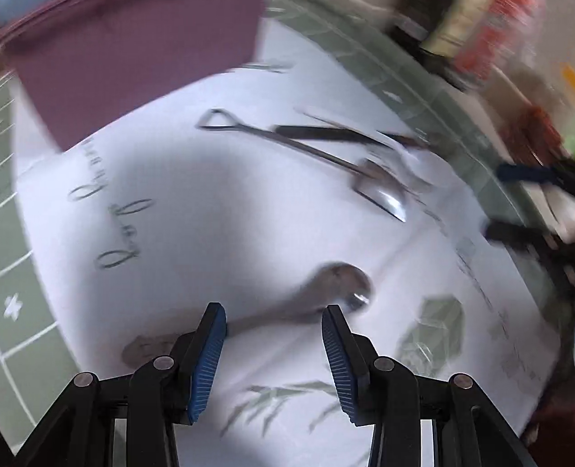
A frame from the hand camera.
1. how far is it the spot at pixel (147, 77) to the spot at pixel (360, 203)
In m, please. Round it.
0.17 m
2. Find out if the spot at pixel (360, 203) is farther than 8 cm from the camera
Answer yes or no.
yes
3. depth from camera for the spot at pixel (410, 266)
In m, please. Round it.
0.16 m
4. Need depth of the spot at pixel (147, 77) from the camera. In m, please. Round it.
0.15 m
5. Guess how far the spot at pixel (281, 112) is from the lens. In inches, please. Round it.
8 in
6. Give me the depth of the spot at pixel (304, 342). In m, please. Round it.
0.13 m
